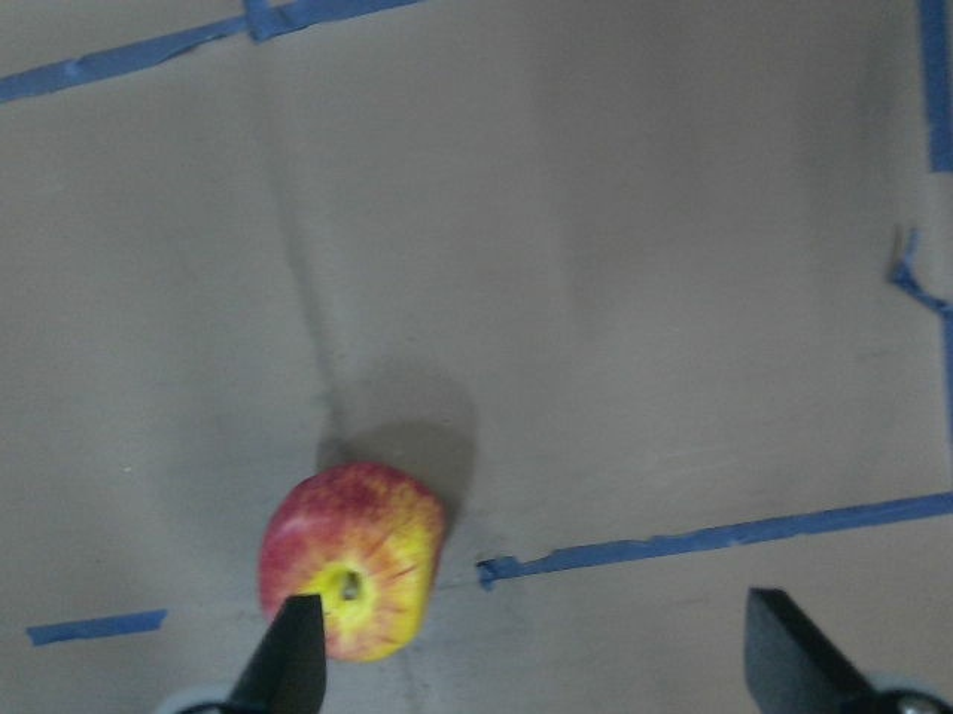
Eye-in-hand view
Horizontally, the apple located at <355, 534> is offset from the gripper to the left.
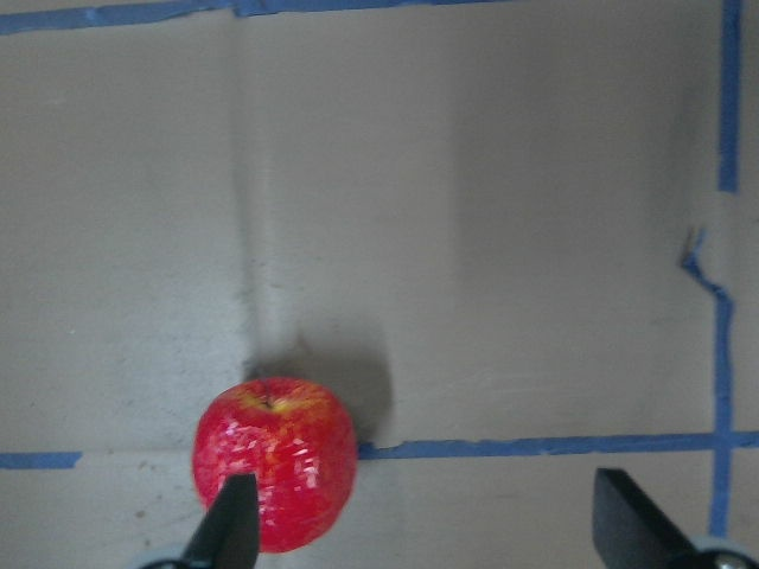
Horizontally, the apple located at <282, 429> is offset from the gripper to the left.
